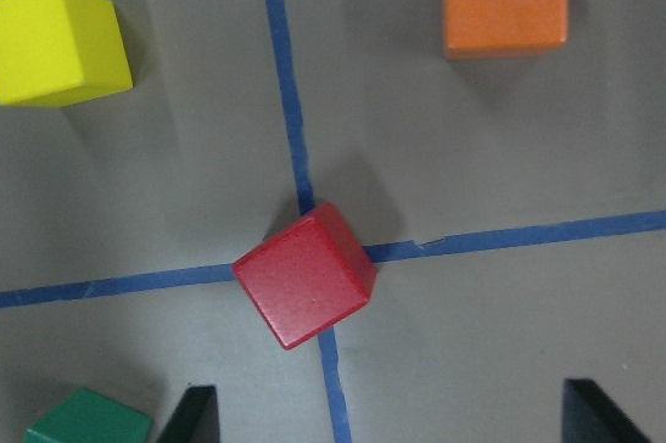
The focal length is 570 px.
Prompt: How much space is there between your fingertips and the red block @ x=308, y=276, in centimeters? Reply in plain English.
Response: The gap between the jaw tips and the red block @ x=308, y=276 is about 10.7 cm.

